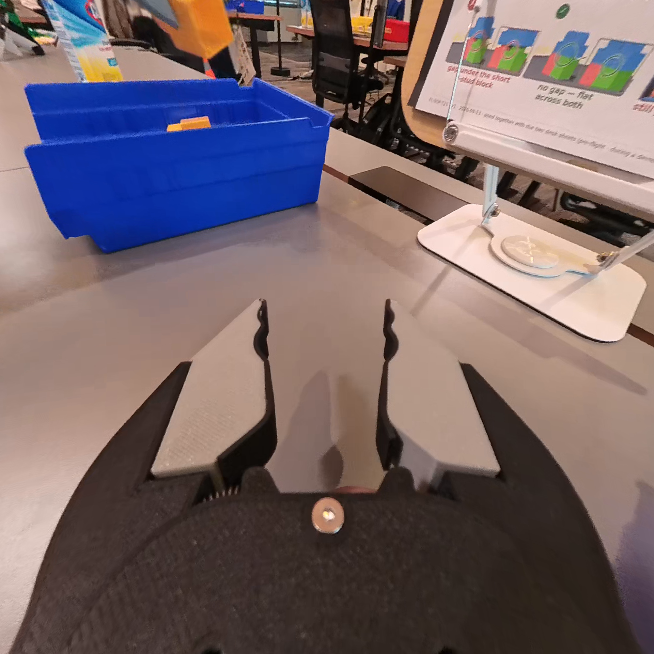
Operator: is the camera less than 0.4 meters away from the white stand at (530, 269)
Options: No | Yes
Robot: Yes
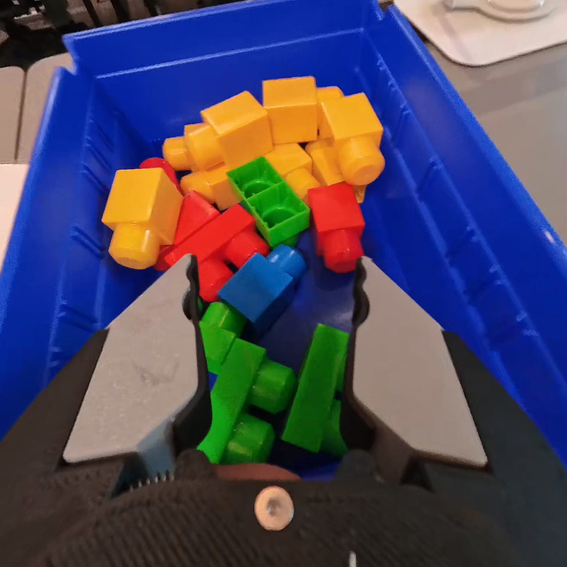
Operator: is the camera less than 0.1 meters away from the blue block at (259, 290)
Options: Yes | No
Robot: No
